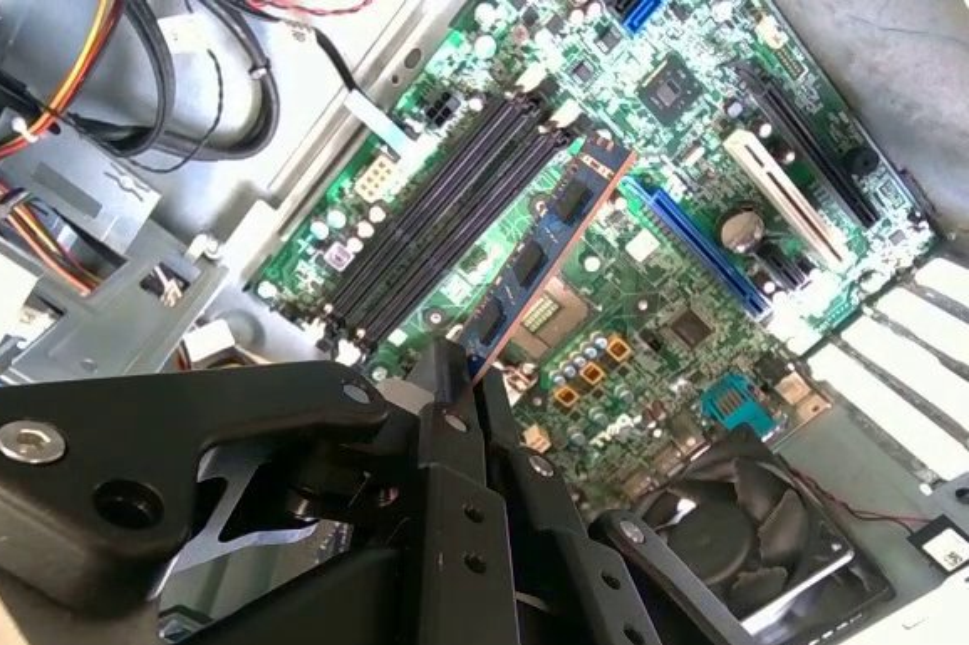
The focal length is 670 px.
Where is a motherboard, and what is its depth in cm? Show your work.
Pixel: (758, 216)
Edges: (419, 76), (811, 383)
Apparent size = √((811 − 419)² + (383 − 76)²) = 498 px
True size ≈ 24.6 cm
Distance = focal length × true size ÷ apparent size = 670 × 24.6 ÷ 498 = 33.1 cm
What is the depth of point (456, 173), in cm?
29.9
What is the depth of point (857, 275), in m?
0.334
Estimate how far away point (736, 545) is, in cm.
28.2
